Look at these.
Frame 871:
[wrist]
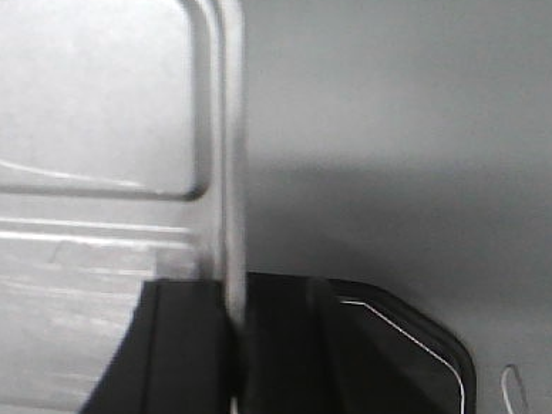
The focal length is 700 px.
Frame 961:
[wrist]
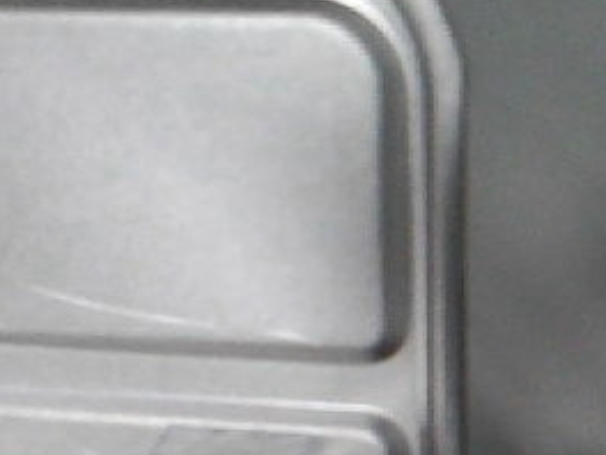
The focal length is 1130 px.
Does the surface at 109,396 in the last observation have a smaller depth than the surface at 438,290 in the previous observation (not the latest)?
Yes
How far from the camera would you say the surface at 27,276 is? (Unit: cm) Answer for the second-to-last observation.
15.7cm
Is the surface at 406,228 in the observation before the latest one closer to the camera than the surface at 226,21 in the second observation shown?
No
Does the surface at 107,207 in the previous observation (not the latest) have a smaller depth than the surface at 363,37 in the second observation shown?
No
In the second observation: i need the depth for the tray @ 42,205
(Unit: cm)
14.3cm
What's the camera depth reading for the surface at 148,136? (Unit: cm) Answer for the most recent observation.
13.7cm
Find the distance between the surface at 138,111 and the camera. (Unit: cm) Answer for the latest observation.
13.6cm
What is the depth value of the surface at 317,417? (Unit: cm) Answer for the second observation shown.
13.6cm
